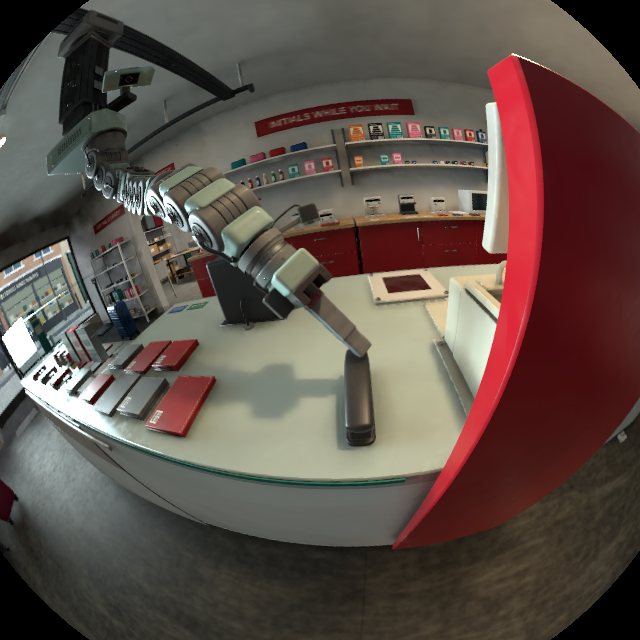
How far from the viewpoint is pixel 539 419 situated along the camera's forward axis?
0.103m

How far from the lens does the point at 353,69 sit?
157.5 centimetres

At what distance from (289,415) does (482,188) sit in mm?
3546

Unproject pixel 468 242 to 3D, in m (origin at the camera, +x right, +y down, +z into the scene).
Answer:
(1.596, -0.833, 2.119)

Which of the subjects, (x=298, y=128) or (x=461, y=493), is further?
(x=298, y=128)

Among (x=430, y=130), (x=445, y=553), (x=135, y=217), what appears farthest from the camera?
(x=135, y=217)

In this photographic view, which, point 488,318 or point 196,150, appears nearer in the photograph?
point 488,318

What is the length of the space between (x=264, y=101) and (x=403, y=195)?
216.1cm

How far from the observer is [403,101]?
1.907 m

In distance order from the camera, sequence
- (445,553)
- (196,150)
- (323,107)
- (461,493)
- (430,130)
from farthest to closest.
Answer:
(196,150)
(323,107)
(430,130)
(445,553)
(461,493)

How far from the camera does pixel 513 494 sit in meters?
0.197

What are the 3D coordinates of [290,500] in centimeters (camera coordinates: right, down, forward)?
(-4.6, 28.4, 29.7)

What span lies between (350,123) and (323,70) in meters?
0.773

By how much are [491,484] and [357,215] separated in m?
3.022

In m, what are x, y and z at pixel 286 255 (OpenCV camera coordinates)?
(-0.039, -0.076, 0.270)

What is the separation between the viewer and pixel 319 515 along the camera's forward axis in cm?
33.9

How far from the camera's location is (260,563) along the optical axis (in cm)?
63.3

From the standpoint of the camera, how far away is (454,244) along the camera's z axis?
2157 millimetres

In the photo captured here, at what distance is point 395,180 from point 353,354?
2.922 meters

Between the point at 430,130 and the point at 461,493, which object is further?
the point at 430,130

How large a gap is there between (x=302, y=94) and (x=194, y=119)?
1447mm

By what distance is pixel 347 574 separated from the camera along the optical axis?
0.566 meters

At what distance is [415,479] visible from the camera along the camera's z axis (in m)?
0.218
